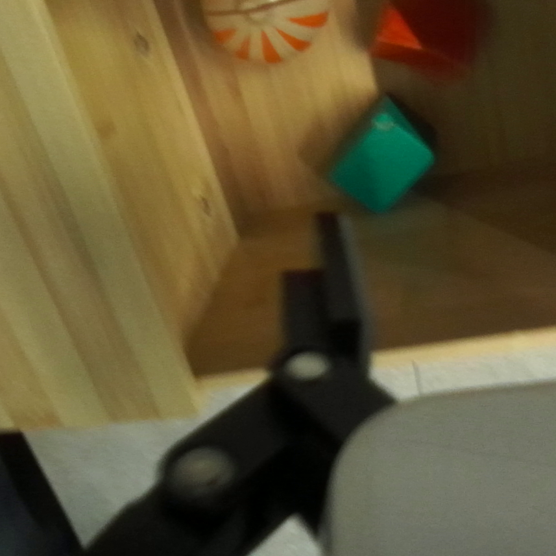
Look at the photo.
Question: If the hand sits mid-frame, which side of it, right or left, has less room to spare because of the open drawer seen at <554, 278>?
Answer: Right

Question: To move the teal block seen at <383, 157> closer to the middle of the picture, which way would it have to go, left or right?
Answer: Left

